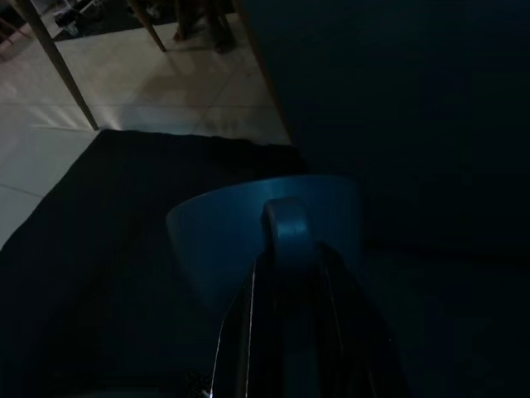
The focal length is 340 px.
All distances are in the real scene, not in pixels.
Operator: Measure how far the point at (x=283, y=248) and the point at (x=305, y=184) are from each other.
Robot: ~3.4 cm
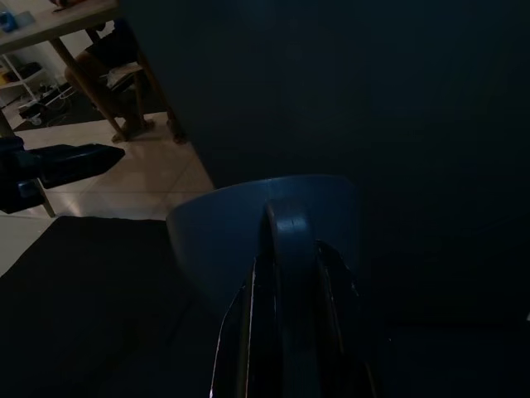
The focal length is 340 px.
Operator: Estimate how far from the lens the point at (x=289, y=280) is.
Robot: ~9.5 cm
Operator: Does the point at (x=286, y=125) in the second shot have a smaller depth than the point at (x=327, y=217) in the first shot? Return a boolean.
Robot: false
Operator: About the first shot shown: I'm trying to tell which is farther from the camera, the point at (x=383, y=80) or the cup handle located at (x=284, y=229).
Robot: the point at (x=383, y=80)
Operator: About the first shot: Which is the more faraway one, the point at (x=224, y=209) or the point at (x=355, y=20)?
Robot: the point at (x=355, y=20)
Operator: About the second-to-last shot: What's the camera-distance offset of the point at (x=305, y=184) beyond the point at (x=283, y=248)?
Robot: ~2.7 cm
